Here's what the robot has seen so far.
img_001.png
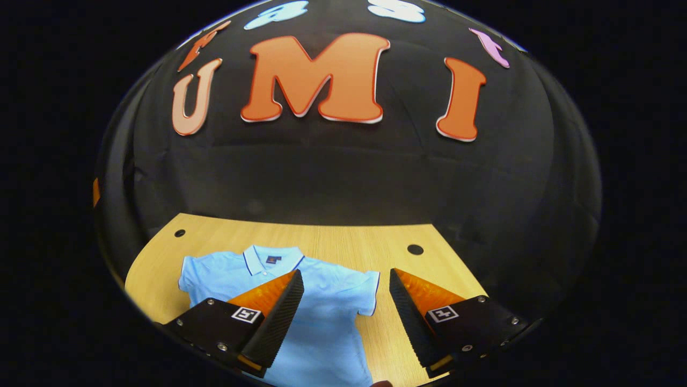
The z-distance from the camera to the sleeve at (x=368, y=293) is 0.32 m.
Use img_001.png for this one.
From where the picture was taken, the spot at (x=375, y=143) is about 0.41 m away.
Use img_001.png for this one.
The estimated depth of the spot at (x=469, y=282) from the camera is 0.31 m.
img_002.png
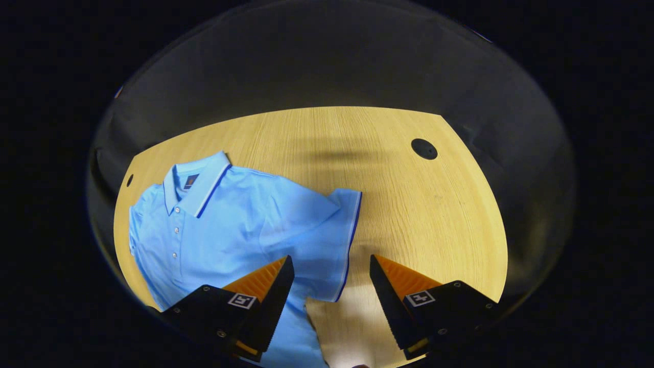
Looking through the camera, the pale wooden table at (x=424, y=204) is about 0.19 m away.
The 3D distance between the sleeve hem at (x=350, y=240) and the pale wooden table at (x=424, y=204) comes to 0.11 m.
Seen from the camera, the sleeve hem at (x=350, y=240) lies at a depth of 0.17 m.
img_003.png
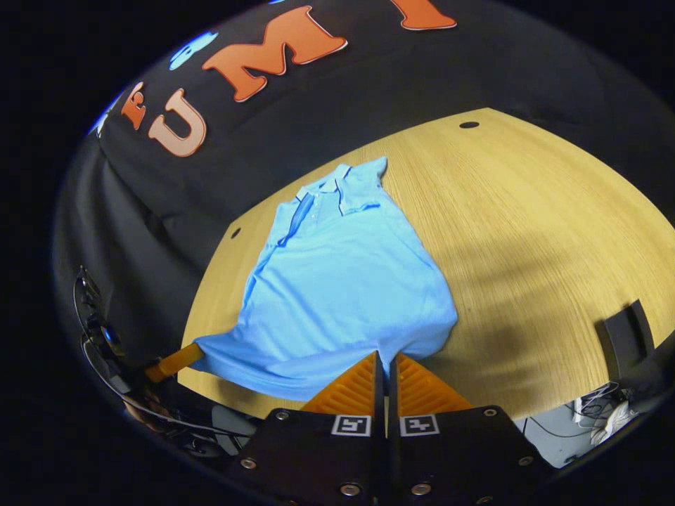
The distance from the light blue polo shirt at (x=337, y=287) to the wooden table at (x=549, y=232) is 0.27 m.
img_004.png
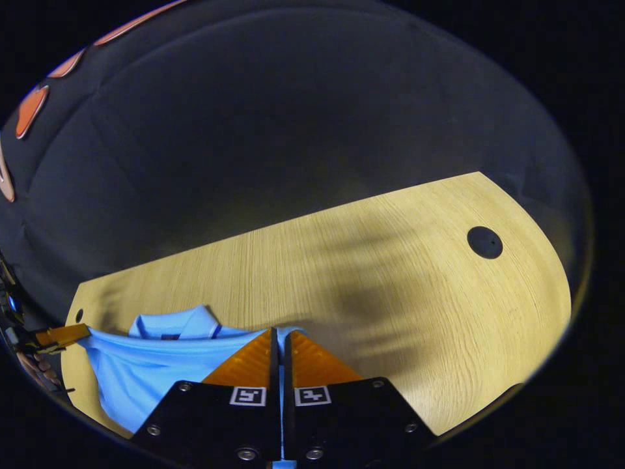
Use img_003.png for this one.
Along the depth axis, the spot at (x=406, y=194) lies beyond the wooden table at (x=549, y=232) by 0.18 m.
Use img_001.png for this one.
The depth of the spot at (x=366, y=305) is 0.28 m.
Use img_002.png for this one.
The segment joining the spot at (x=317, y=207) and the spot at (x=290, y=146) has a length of 0.12 m.
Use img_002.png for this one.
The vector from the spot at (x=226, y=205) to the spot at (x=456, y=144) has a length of 0.43 m.
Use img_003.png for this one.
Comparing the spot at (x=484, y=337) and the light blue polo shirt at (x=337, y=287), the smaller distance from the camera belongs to the spot at (x=484, y=337).
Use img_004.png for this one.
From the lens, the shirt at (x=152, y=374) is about 0.14 m away.
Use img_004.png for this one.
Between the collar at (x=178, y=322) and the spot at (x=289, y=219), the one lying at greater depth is the spot at (x=289, y=219).
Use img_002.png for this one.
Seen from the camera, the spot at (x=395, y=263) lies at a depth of 0.12 m.
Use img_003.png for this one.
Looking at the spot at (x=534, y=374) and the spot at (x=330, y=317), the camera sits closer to the spot at (x=534, y=374).
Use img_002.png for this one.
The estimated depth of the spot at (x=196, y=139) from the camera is 0.27 m.
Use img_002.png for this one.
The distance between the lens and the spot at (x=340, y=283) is 0.14 m.
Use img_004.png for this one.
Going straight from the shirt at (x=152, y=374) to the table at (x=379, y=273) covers 0.30 m.
